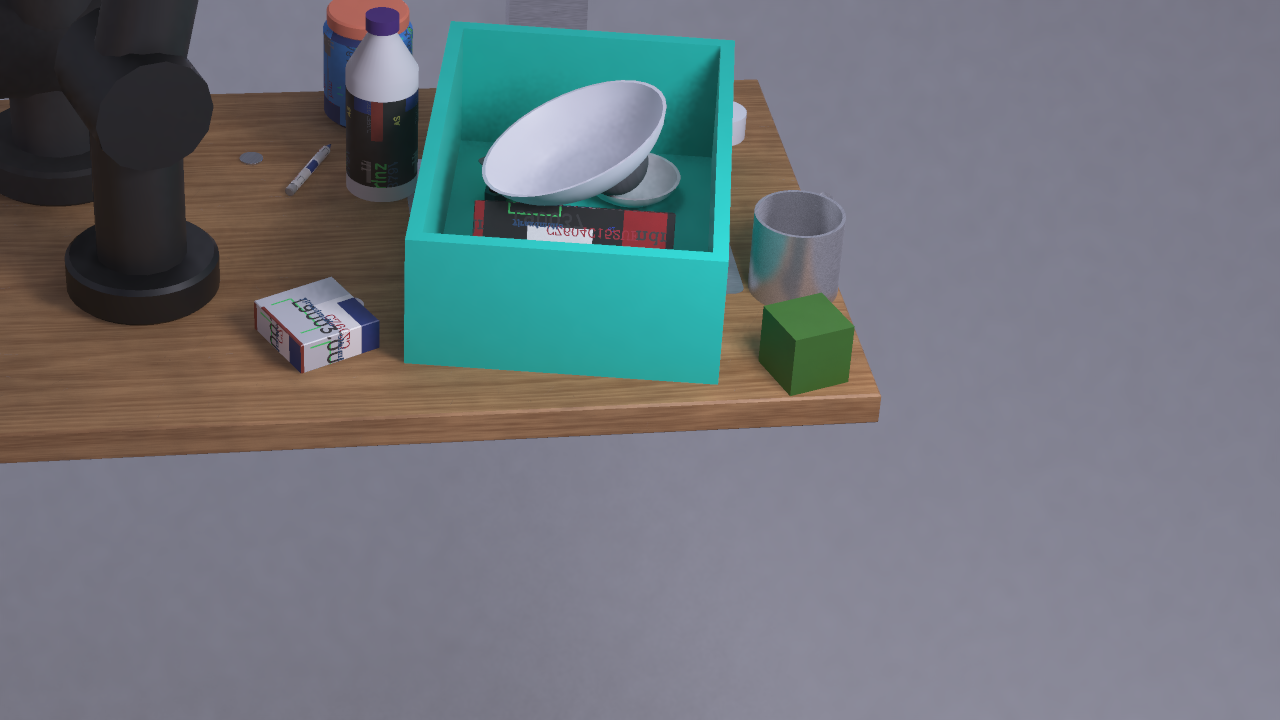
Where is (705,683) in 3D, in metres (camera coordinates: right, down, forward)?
(0.079, 0.388, 3.370)

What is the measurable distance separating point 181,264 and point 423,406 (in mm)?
257

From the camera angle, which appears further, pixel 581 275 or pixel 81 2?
pixel 81 2

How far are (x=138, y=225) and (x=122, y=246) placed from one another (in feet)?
0.085

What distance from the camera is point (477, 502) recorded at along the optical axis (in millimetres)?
3639

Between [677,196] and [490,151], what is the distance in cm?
21.7

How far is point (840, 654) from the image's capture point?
3.428 meters

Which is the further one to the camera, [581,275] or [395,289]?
[395,289]

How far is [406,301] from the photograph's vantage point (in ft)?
7.501

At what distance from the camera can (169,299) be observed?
2334 mm

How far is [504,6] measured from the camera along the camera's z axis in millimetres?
4791

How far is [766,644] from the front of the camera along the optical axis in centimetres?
343.6

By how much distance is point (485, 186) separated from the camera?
2556mm

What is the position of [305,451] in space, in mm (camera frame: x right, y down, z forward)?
(-441, 121, 3710)

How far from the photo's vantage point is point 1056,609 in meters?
3.523

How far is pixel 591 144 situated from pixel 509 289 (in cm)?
21.5

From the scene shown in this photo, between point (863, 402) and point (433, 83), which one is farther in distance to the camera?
point (433, 83)
